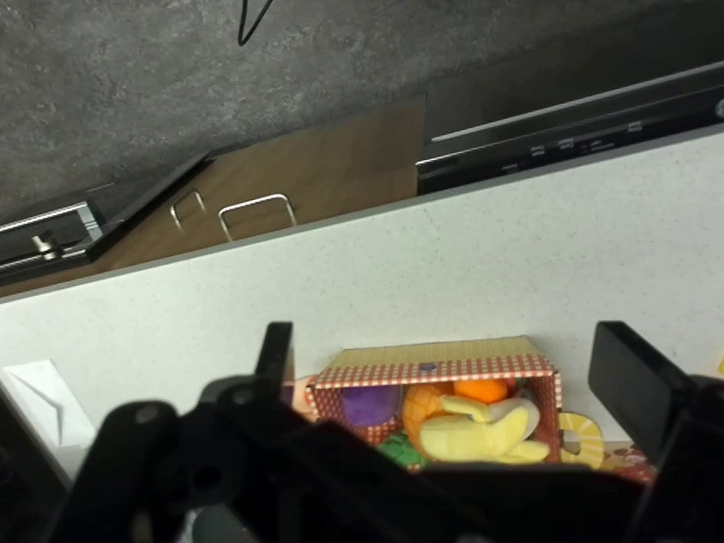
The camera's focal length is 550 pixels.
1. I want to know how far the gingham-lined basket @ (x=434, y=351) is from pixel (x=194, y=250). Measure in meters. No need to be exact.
0.36 m
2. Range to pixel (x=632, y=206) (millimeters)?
585 mm
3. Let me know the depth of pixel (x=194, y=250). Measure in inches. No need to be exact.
30 in
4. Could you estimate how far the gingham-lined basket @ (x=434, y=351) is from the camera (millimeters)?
678 mm
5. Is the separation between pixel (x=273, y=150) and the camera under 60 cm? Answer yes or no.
no
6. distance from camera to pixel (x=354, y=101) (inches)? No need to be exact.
56 in
